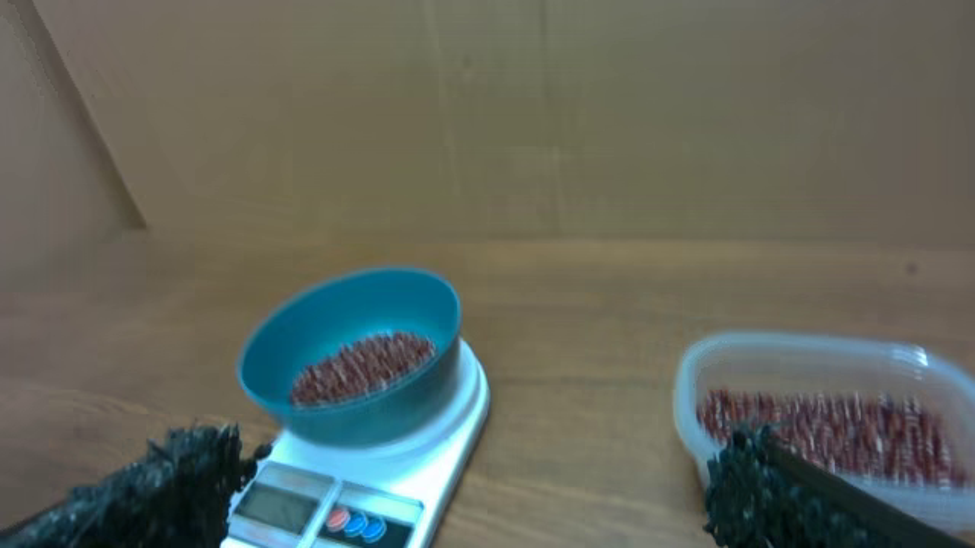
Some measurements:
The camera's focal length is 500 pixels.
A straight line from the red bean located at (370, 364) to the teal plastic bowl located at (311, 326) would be 7.0 cm long.
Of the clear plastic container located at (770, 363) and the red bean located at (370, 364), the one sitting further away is the red bean.
